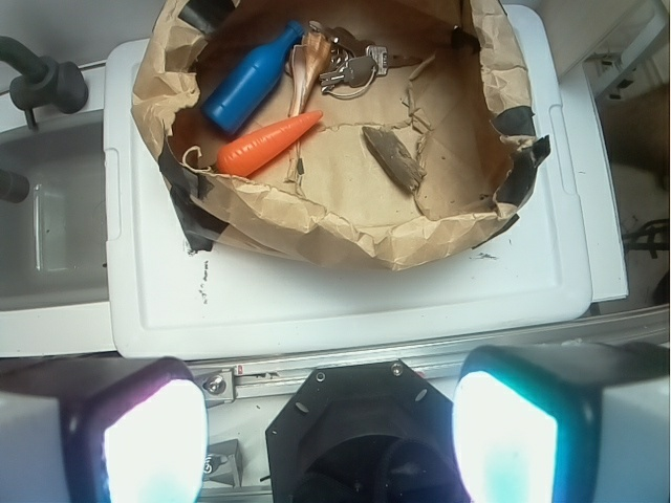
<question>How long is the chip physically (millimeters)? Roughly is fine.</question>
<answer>Approximately 66 millimetres.</answer>
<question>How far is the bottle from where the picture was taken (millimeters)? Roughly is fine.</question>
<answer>Approximately 286 millimetres.</answer>
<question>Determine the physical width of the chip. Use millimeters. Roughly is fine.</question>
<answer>Approximately 25 millimetres.</answer>
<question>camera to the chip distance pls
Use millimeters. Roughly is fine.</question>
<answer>Approximately 288 millimetres.</answer>
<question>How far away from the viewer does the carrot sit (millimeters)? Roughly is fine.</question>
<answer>Approximately 286 millimetres.</answer>
